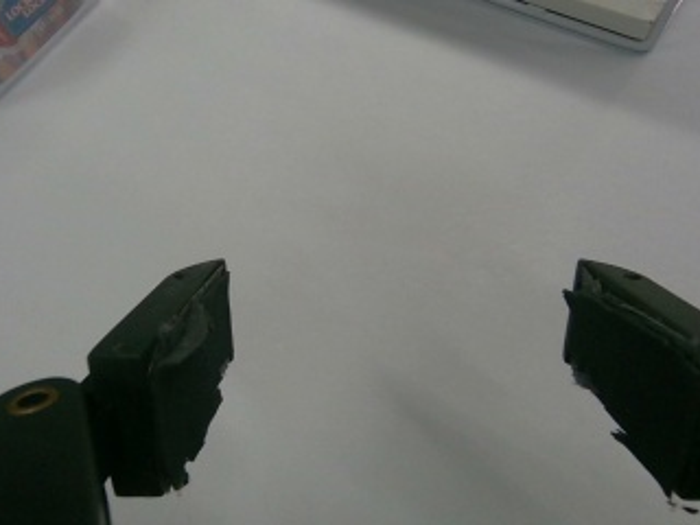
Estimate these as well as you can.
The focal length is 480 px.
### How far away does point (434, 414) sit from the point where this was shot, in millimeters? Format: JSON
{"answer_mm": 150}

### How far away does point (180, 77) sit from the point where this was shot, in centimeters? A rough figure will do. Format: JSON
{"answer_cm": 24}

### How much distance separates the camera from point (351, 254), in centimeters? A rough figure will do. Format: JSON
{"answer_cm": 18}

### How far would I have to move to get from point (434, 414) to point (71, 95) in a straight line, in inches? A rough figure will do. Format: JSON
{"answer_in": 9}

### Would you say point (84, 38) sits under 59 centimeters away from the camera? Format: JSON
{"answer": true}

